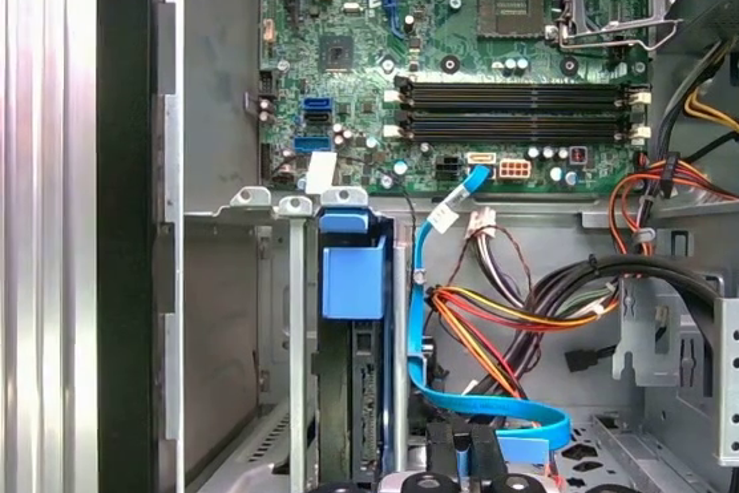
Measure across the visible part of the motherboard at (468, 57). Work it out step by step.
Physical size ≈ 24.2 cm
Endpoints: (261, 57), (647, 57)
Size in the image = 647 − 261 = 386 px
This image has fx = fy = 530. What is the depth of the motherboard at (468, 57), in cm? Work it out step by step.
Distance from the camera = focal length × physical size / size in the image = 530 × 24.2 / 386 = 33.2 cm
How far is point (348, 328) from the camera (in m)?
0.196
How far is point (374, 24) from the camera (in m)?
0.329
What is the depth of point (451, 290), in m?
0.292
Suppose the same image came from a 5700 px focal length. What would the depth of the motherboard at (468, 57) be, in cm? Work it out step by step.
Distance from the camera = focal length × physical size / size in the image = 5700 × 24.2 / 386 = 357.4 cm
